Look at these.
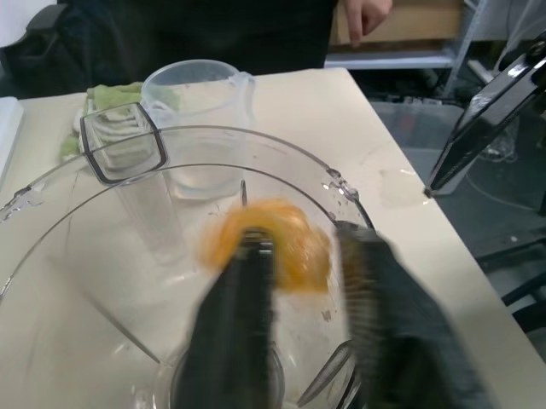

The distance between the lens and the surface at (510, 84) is 4.9 in.
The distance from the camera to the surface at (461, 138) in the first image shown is 4.8 in.
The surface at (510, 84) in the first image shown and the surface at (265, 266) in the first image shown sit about 4.7 in from each other.
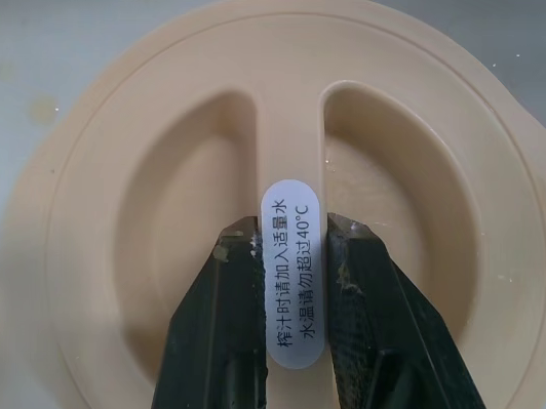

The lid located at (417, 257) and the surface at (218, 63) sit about 2.9 in from each other.
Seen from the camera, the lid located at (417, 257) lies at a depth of 4.4 in.
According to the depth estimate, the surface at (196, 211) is 4.5 in from the camera.
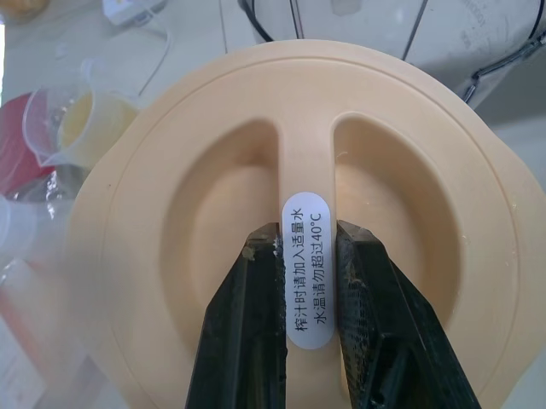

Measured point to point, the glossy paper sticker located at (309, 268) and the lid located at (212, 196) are 1.8 in apart.
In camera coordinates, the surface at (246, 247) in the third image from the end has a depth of 3.3 in.
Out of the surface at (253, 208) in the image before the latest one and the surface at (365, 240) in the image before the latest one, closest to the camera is the surface at (365, 240) in the image before the latest one.
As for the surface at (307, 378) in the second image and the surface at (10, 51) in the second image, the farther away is the surface at (10, 51) in the second image.
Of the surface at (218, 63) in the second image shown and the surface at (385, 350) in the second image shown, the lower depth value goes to the surface at (385, 350) in the second image shown.
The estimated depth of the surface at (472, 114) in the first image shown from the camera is 4.9 in.
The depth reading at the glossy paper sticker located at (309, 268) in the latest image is 3.6 in.
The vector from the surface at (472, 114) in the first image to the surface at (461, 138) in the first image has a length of 0.5 in.
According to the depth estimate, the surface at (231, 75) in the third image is 4.3 in from the camera.
